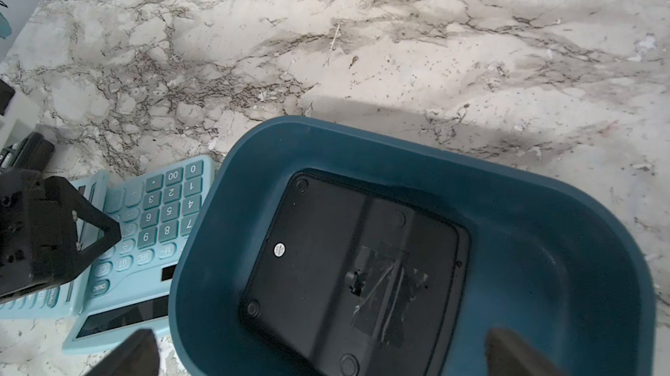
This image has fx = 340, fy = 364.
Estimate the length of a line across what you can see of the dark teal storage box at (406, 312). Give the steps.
Physical span ≈ 24.7 cm
Edges: (181, 259), (650, 370)
Span in pixels = √((650 − 181)² + (370 − 259)²) = 482 px
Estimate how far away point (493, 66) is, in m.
0.28
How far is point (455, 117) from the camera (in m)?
0.28
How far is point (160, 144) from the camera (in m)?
0.36
